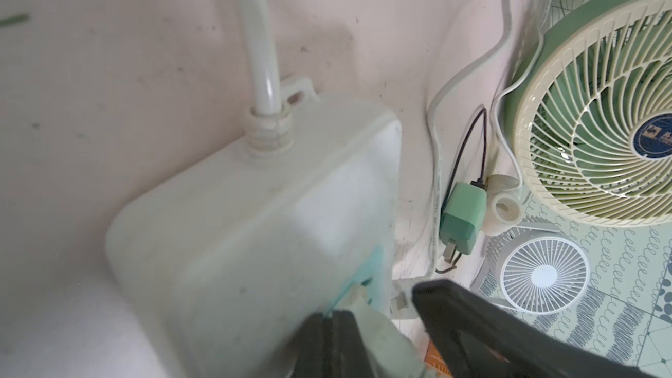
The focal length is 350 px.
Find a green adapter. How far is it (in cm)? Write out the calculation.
Position in the image: (462, 216)
Edge pixels: (453, 243), (474, 183)
Apparent size = sqrt((474 - 453)^2 + (243 - 183)^2) = 64 px
Real size ≈ 5.1 cm
Distance = focal length * real size / apparent size = 350 * 5.1 / 64 = 27.9 cm
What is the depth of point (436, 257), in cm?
31.9
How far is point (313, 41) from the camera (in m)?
0.103
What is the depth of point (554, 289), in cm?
51.7
